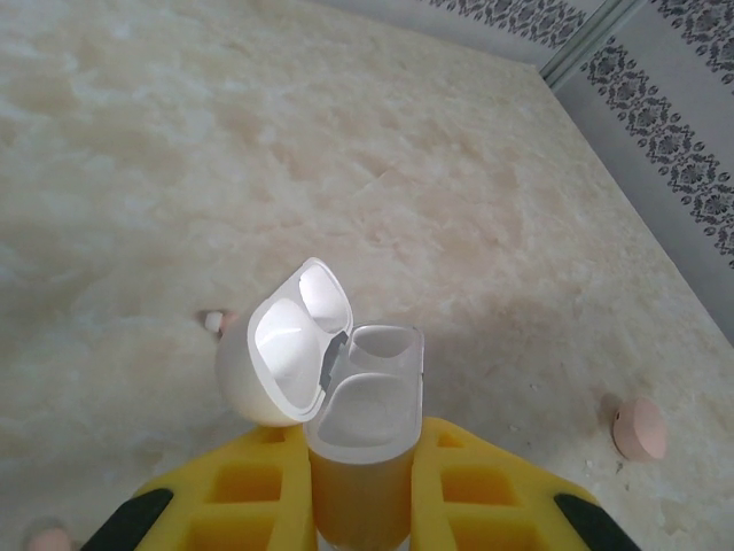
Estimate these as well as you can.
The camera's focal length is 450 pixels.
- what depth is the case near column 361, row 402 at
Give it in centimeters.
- It's roughly 8.6 centimeters from the lens.
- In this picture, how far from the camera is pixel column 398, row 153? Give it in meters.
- 0.456 meters, roughly.
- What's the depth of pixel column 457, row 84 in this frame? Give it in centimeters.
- About 60.7 centimeters.
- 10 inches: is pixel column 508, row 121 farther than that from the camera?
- Yes.
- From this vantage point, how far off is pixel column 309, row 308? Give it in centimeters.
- 10.7 centimeters, roughly.
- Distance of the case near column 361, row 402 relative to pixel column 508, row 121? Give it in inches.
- approx 24.9 inches
